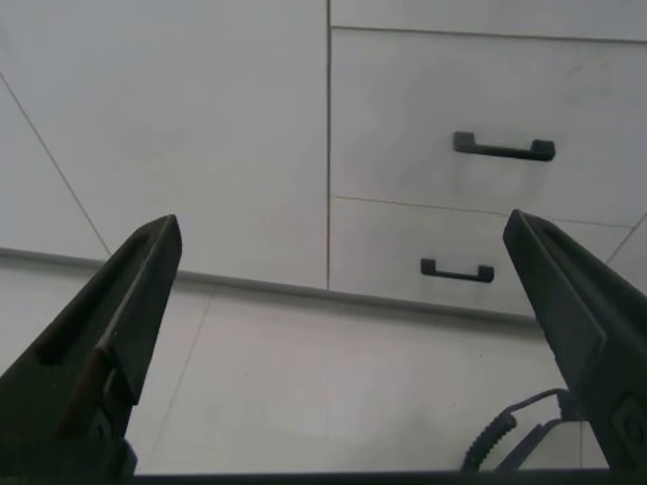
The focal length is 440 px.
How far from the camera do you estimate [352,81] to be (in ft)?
1.48

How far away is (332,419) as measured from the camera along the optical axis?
70.0 cm

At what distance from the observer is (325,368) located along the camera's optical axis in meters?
0.76

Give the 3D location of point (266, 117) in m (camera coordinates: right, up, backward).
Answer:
(-0.066, 0.140, -0.498)

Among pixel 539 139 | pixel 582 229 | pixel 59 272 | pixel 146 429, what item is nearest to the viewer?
pixel 539 139

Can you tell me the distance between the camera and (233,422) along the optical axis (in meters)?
0.69

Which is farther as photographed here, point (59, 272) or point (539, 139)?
point (59, 272)

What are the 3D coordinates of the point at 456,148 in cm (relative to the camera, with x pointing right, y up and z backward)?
(14.1, 10.0, -47.5)

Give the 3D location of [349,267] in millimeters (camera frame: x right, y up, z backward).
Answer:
(39, -39, -688)

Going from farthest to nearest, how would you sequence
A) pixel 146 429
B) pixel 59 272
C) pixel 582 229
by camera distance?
pixel 59 272, pixel 146 429, pixel 582 229

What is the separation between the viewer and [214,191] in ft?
1.96

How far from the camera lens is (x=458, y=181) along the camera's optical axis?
0.53 metres

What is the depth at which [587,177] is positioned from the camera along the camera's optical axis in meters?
0.50

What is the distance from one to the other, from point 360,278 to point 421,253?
0.11 m

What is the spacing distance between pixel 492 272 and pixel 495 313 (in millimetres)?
211

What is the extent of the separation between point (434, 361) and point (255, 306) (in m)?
0.34

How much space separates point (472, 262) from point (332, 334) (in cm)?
28.7

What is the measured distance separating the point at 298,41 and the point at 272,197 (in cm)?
21.7

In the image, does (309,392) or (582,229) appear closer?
(582,229)

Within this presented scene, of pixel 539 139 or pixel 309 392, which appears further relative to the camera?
pixel 309 392

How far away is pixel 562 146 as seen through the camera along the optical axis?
0.48 m

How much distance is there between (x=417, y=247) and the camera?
2.075 feet

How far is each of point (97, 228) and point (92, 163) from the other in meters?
0.15
